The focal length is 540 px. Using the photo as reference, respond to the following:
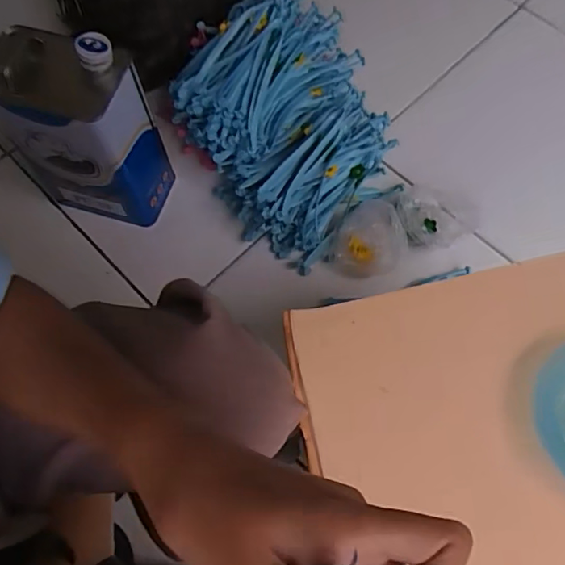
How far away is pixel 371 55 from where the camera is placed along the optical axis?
3.277ft

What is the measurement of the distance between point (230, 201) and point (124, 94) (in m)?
0.220

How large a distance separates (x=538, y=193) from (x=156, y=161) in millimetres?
632

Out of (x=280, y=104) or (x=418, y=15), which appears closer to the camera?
(x=280, y=104)

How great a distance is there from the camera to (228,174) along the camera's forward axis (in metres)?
0.745

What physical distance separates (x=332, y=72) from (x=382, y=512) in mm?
664

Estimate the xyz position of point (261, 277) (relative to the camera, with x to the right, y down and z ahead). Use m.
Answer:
(-0.029, -0.008, 0.750)

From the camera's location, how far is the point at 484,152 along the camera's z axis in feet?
3.118

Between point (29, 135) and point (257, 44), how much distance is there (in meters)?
0.304

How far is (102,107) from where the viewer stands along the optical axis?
1.881 feet

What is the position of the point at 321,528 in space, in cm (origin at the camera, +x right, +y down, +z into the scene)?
(1.3, 8.1, 17.8)

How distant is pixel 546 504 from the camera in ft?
1.344

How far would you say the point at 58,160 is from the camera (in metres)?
0.651

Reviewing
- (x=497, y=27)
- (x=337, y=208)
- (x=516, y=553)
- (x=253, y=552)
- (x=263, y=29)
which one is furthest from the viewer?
(x=497, y=27)

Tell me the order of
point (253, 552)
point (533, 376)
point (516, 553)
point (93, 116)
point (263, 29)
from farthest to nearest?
point (263, 29) > point (93, 116) > point (533, 376) > point (516, 553) > point (253, 552)

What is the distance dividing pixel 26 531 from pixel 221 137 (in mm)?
508

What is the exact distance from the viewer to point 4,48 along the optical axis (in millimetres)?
594

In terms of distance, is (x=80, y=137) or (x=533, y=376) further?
(x=80, y=137)

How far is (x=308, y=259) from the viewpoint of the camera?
0.740 metres

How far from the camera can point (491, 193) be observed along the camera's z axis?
0.946 m

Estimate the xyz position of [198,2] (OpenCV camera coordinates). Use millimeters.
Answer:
(-122, -406, 774)

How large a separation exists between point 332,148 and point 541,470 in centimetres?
45.2

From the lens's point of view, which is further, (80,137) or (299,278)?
(299,278)
